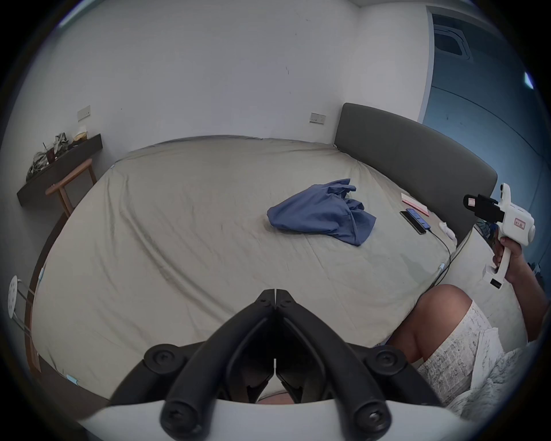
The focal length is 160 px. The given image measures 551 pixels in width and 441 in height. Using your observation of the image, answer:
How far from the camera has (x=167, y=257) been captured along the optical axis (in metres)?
0.320

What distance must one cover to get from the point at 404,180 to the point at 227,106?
1436mm

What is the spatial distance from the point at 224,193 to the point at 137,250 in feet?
1.128

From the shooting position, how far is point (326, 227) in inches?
17.77

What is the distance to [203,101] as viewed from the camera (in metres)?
0.947

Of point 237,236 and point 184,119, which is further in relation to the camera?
point 184,119

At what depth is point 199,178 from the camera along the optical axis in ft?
2.028

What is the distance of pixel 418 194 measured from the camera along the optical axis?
0.804 metres

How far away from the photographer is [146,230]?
0.367 meters

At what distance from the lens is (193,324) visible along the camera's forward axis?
0.229 m

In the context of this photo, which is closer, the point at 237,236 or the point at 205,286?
the point at 205,286

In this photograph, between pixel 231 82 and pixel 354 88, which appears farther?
pixel 354 88

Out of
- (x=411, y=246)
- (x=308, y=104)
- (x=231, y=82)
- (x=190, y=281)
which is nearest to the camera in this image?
(x=190, y=281)

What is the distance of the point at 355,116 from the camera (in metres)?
1.168

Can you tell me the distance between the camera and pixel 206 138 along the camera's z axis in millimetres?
1134

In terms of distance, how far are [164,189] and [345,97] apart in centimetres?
176.5

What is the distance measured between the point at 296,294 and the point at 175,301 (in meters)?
0.241

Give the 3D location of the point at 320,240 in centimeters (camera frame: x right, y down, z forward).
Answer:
(12.3, 5.4, 43.9)

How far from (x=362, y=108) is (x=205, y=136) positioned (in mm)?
1357

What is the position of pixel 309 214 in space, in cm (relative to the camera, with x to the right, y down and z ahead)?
(9.4, -1.7, 45.2)

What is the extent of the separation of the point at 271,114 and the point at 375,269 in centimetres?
136.8

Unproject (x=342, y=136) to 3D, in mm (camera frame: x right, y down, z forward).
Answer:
(659, -842, 1395)

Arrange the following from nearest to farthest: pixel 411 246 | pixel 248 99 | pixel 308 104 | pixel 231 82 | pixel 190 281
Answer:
1. pixel 190 281
2. pixel 411 246
3. pixel 231 82
4. pixel 248 99
5. pixel 308 104
